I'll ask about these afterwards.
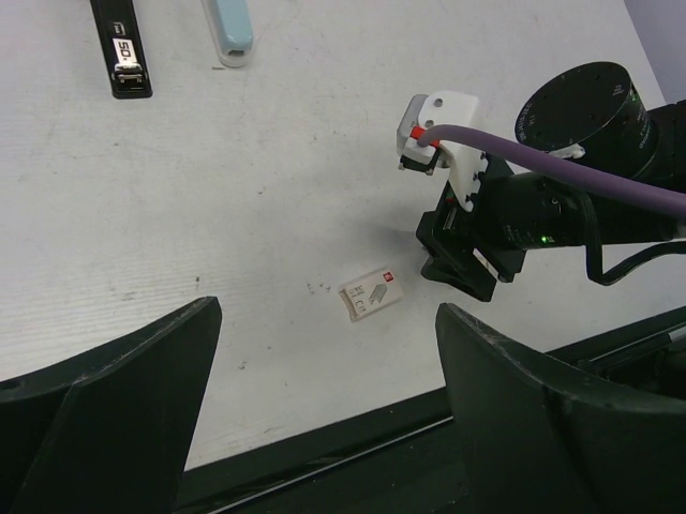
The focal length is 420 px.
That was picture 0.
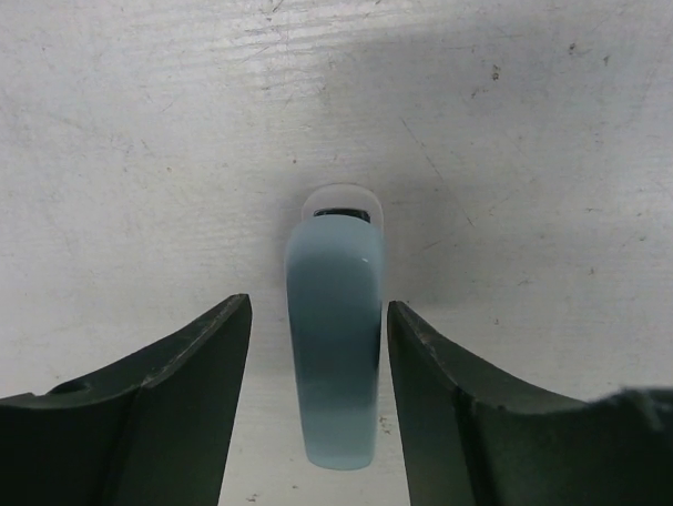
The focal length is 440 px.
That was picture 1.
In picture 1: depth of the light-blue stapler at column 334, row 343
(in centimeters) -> 13.0 cm
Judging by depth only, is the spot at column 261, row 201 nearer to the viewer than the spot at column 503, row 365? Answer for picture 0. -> no
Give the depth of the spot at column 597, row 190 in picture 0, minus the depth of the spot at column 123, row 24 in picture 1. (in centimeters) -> 4.0 cm
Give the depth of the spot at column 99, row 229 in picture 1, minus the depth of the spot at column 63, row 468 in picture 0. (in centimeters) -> 10.8 cm
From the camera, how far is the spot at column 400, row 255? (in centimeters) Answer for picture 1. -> 16.9 cm
